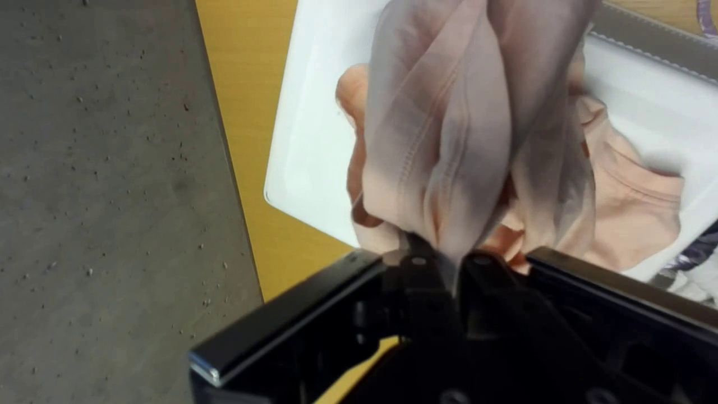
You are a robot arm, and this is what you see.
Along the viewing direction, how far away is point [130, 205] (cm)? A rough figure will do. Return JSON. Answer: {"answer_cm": 50}
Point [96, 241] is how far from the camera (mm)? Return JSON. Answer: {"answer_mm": 465}
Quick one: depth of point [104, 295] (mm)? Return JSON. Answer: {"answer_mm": 483}
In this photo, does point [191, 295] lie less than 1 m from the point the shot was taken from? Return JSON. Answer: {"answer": true}
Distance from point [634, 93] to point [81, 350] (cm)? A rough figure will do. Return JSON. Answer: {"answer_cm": 59}
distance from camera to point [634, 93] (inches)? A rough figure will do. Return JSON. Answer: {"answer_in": 11}
